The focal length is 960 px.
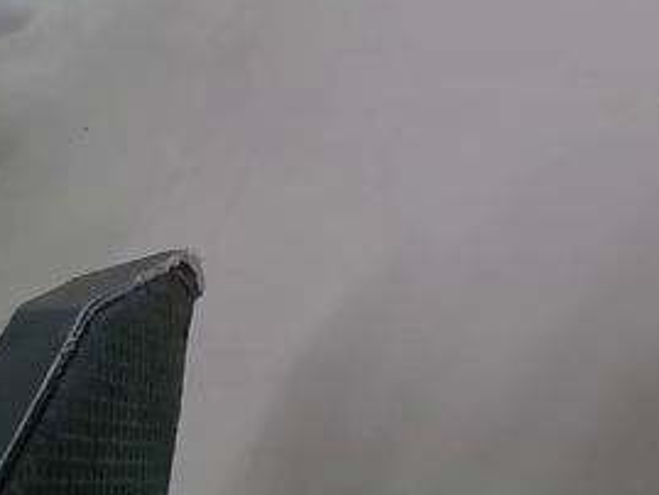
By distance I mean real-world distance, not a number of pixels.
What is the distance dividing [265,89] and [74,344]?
0.142 m

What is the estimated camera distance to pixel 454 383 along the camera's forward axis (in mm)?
145

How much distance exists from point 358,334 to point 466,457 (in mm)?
30

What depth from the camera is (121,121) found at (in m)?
0.222

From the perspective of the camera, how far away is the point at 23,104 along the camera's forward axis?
0.239 metres

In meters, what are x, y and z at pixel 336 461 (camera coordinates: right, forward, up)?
(0.001, 0.143, -0.031)

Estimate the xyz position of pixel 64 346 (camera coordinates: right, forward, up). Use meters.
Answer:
(-0.020, 0.075, -0.007)

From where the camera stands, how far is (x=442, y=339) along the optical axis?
0.151 metres

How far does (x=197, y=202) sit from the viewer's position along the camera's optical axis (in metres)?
0.195

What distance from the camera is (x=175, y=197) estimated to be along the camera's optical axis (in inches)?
7.78

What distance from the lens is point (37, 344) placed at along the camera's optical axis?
76 mm

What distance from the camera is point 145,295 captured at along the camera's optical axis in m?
0.090

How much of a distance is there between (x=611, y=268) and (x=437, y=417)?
3.6cm

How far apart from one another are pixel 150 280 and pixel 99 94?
0.150 m

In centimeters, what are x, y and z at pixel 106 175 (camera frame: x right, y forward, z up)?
(-4.7, 21.0, 1.6)

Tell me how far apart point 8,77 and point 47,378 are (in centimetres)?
19.6

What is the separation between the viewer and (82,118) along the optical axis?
0.227 m
